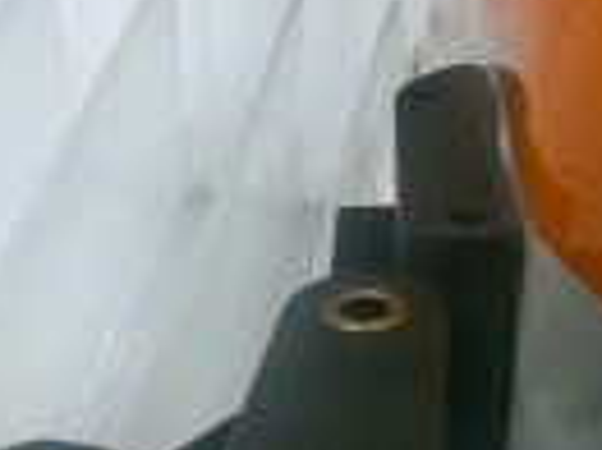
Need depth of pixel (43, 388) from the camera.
Looks like 188 mm.
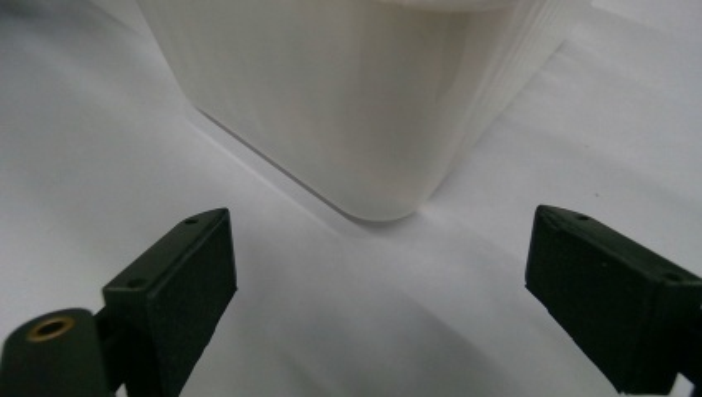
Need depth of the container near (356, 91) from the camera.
Looks like 84 mm.
